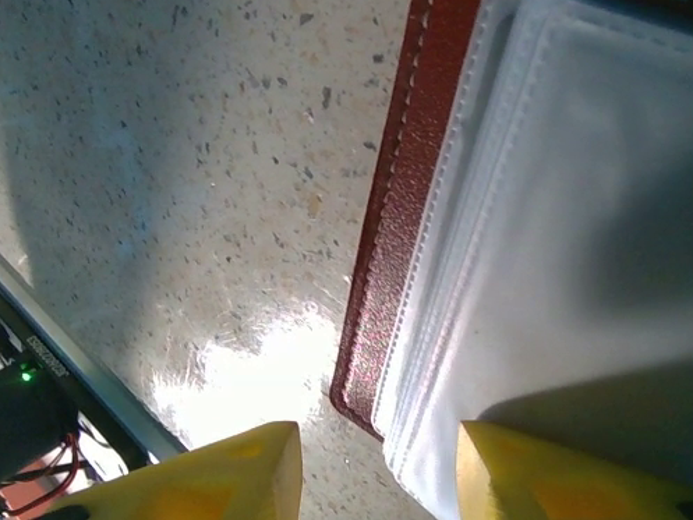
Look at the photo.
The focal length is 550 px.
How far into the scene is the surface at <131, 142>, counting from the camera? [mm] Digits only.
164

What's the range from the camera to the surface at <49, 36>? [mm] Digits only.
172

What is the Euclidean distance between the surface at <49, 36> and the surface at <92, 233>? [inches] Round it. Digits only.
3

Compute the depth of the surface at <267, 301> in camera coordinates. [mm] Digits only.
148

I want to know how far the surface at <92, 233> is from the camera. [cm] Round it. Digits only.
22

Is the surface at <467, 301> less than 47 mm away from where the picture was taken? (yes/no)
no

